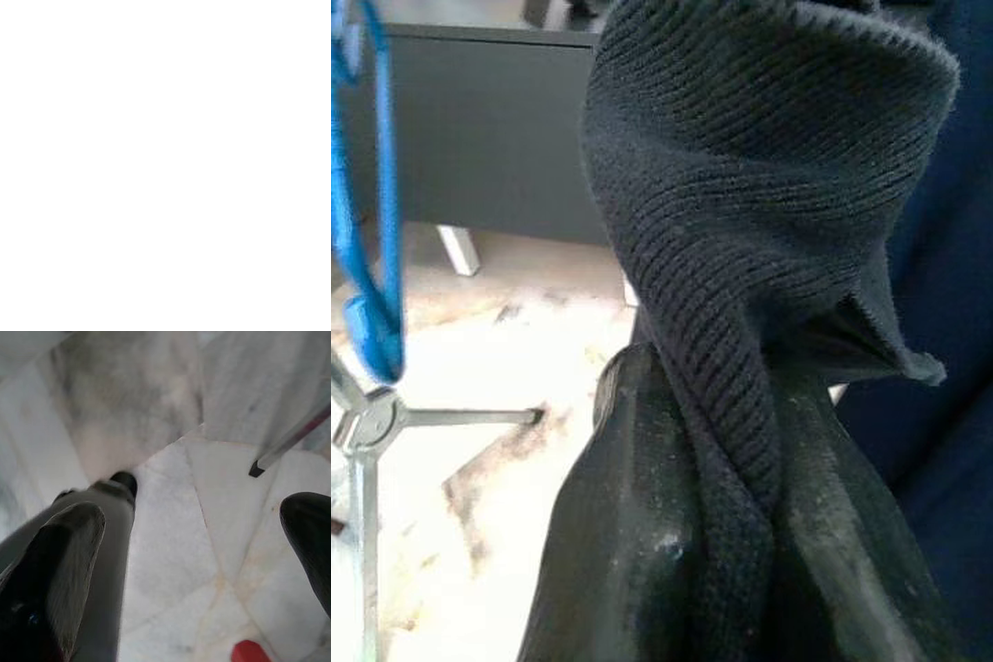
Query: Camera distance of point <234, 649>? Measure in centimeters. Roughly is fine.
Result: 70
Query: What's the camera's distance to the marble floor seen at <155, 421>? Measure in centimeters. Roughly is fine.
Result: 58
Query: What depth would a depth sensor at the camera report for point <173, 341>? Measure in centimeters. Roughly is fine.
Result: 56
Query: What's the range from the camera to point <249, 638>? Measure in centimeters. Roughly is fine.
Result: 70
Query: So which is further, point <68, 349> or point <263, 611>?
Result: point <263, 611>
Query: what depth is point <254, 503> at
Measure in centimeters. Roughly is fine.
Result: 64
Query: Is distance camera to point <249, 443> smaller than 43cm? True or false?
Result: false
